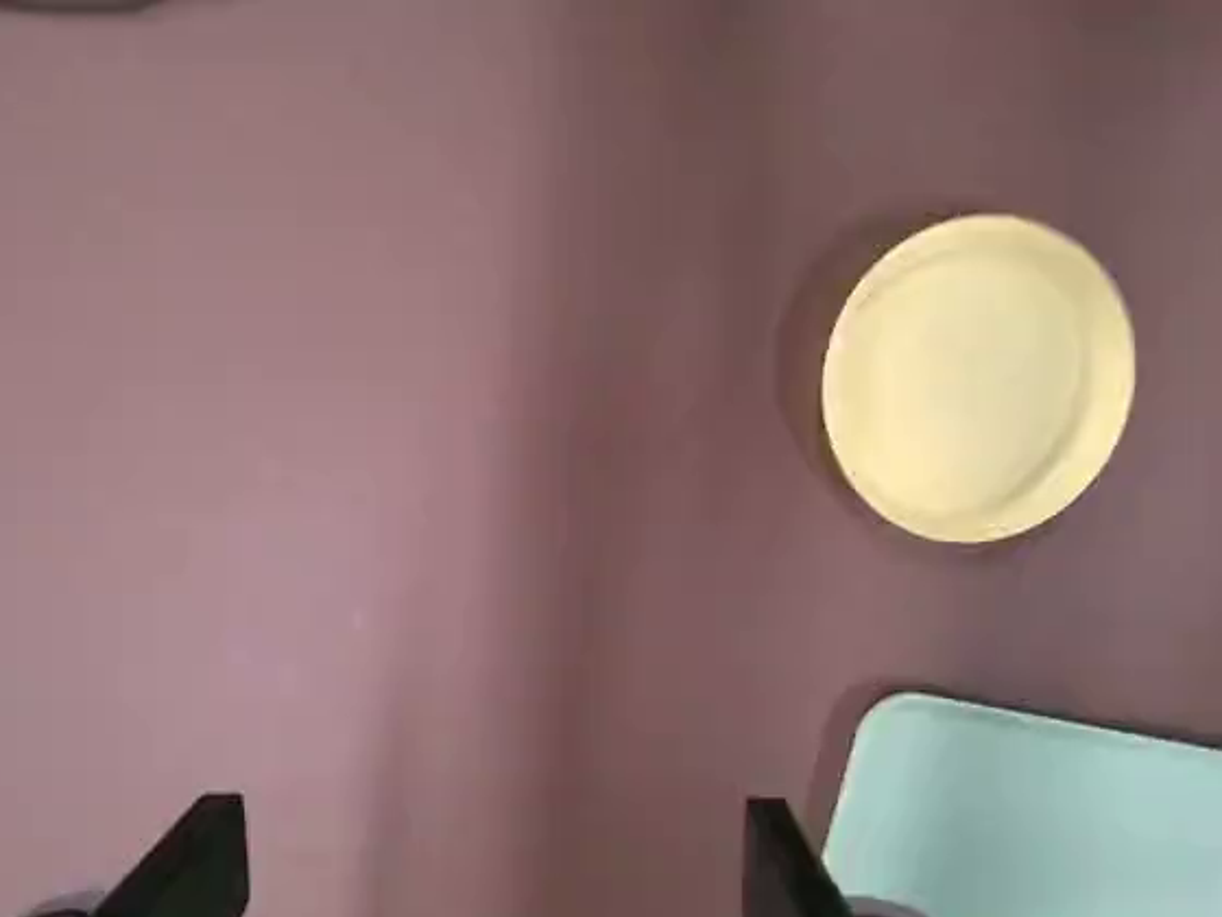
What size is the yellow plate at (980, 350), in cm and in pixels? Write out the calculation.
Physical size ≈ 18.7 cm
Edge pixels: (904, 528), (1053, 229)
Size in pixels = sqrt((1053 - 904)^2 + (528 - 229)^2) = 334 px
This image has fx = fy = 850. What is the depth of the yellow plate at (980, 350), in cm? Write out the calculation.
Distance from the camera = focal length * physical size / size in pixels = 850 * 18.7 / 334 = 47.6 cm
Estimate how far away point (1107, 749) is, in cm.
54.1
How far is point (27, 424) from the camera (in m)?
0.48
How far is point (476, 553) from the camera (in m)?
0.50
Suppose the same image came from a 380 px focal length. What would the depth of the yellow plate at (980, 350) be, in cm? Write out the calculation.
Distance from the camera = focal length * physical size / size in pixels = 380 * 18.7 / 334 = 21.3 cm
